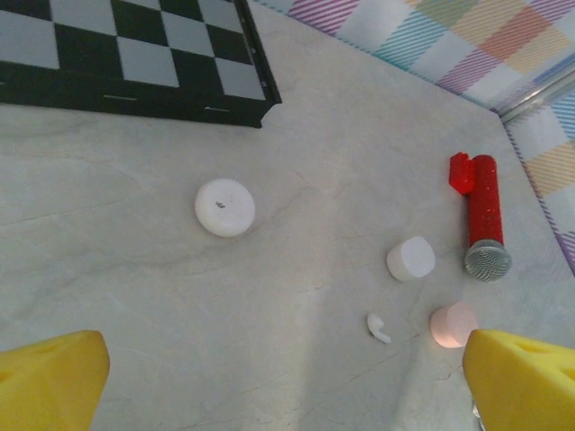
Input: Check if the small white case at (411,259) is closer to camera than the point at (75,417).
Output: No.
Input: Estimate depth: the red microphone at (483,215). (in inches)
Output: 18.7
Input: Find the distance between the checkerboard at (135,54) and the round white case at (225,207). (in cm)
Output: 13.3
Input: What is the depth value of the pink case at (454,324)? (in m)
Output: 0.355
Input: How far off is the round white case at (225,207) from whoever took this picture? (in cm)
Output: 27.3
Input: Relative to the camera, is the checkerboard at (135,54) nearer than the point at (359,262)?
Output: Yes.
